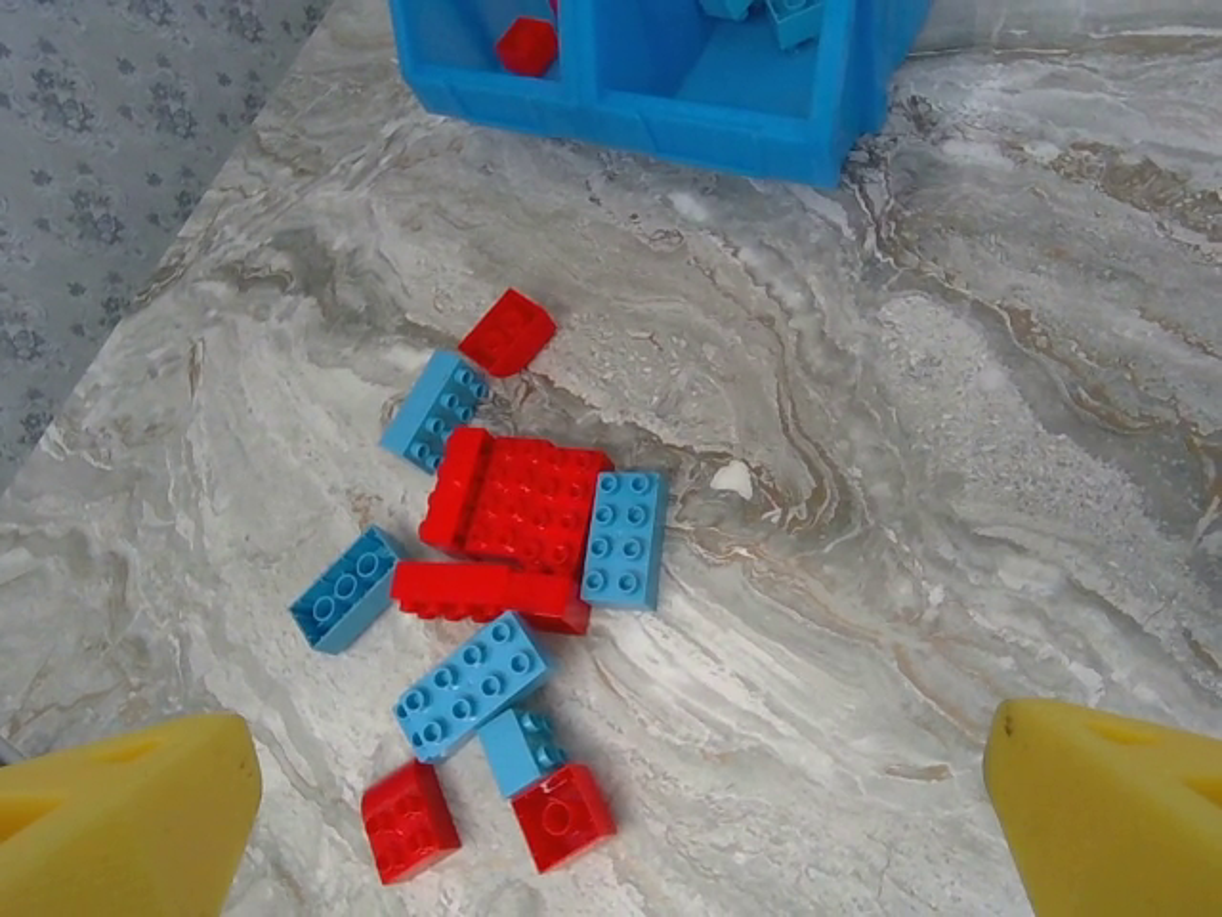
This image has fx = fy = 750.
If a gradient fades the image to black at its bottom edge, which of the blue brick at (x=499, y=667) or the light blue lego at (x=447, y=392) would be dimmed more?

the blue brick

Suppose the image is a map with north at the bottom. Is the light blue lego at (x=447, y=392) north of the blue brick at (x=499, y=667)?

no

